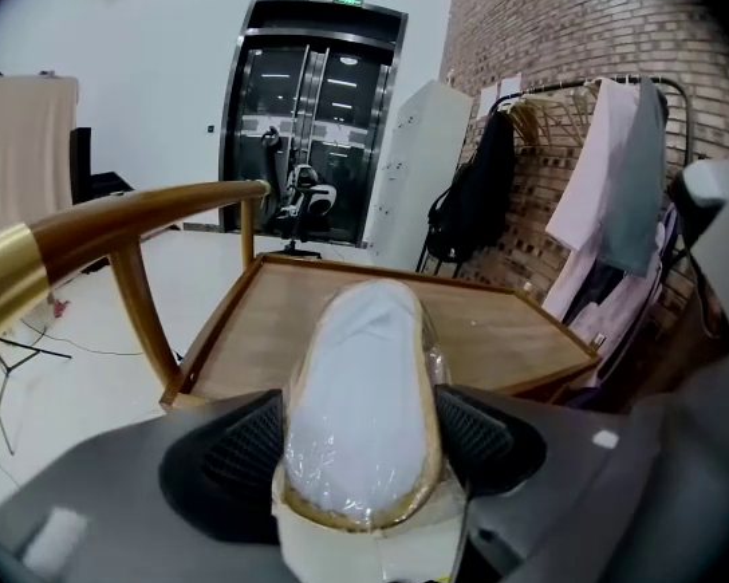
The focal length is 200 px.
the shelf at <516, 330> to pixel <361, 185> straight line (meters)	2.61
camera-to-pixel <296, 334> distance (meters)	0.21
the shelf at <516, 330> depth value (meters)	0.32
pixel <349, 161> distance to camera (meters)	2.30
